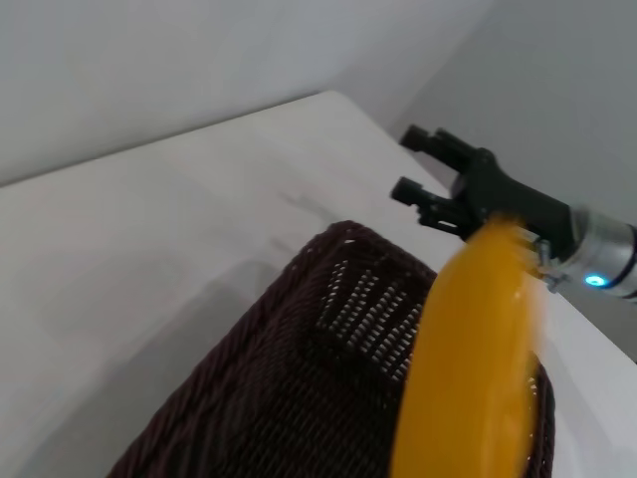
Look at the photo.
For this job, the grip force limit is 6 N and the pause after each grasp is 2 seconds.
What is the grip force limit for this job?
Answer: The grip force limit is 6 N.
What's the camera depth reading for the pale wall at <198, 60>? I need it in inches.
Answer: 23.7 inches
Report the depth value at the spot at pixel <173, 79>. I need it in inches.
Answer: 23.5 inches
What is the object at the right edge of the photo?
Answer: a robot arm with a gripper
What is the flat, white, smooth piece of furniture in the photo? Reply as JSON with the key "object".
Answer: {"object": "table"}
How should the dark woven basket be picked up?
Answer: grip it gently by its rim
